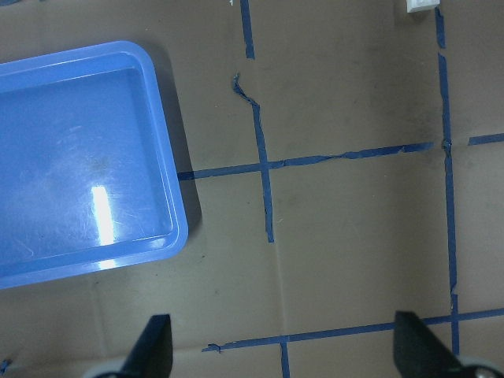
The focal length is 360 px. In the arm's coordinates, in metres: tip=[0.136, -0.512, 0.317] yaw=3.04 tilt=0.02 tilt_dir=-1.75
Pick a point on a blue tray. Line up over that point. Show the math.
Blue tray: at (91, 201)
Spot straight below the gripper: (263, 216)
Error right in the image: about -0.223 m
Error up in the image: about 0.025 m
Image right, in the arm's axes = (cos(yaw), sin(yaw)) = (cos(3.04), sin(3.04)) = (-0.995, 0.101)
Image up, in the arm's axes = (-sin(yaw), cos(yaw)) = (-0.101, -0.995)
Move = error right * image right + error up * image up = -0.223 * (-0.995, 0.101) + 0.025 * (-0.101, -0.995) = (0.219, -0.047) m
New position = tip + move = (0.136, -0.512) + (0.219, -0.047) = (0.355, -0.559) m
Length of the move = sqrt(0.219^2 + (-0.047)^2) = 0.224 m
Already lined up (within 0.02 m)? 0.224 >= 0.02, so no
